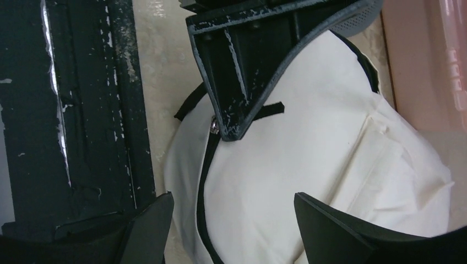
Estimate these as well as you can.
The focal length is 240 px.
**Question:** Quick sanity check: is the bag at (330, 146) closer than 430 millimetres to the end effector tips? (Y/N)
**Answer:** Y.

